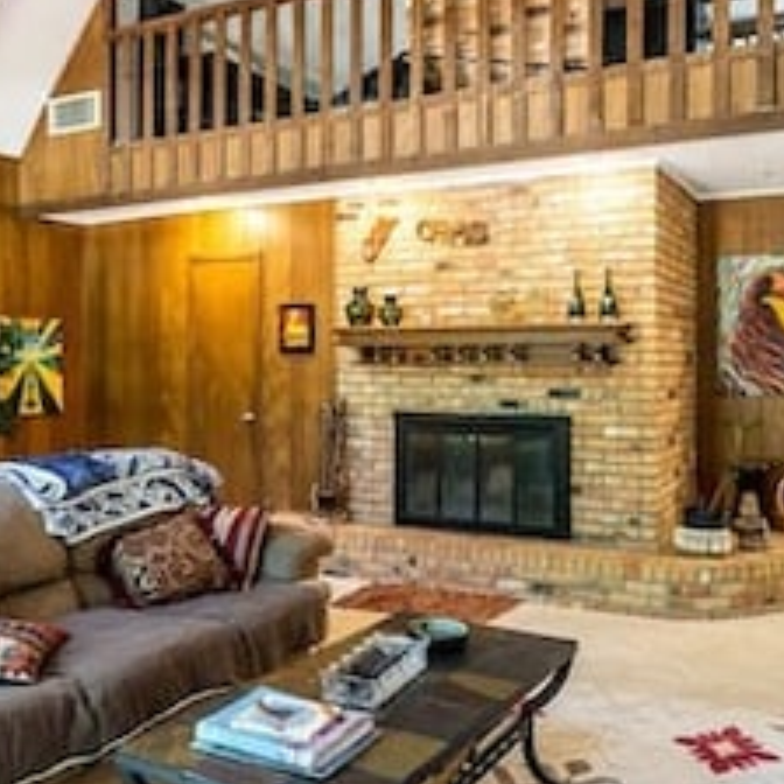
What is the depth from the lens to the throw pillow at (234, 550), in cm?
363.6
